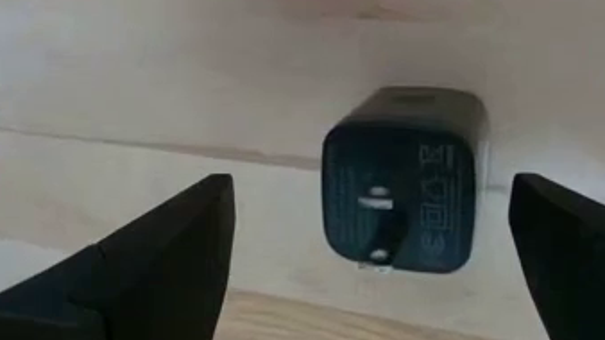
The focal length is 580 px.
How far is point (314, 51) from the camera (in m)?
0.16
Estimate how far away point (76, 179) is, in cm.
20.5
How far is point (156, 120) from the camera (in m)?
0.19
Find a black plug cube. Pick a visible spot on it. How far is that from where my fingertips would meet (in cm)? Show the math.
Where the fingertips would meet: pixel (379, 202), depth: about 11.0 cm
Black plug cube: pixel (401, 147), depth: about 11.5 cm
Forward = object depth - fingertip depth = 11.5 - 11.0 = 0.5 cm
Right of the fingertips: about 0.5 cm
Down from the fingertips: about -1.0 cm
Total distance = sqrt(forward^2 + right^2 + down^2) = sqrt(0.5^2 + 0.5^2 + (-1.0)^2) = 1.2 cm
